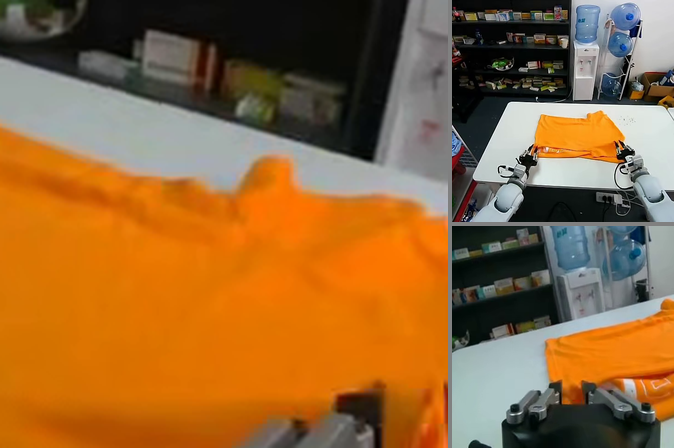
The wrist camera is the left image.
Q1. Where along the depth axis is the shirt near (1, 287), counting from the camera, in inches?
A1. Estimated at 14.3 in.

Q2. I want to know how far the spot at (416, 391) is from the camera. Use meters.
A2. Close to 0.321 m.

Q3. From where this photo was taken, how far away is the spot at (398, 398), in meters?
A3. Close to 0.315 m.

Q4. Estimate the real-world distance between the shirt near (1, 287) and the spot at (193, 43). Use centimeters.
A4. About 162.2 cm.

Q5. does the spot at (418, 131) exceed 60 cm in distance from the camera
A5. yes

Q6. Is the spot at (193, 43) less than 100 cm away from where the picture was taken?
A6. no

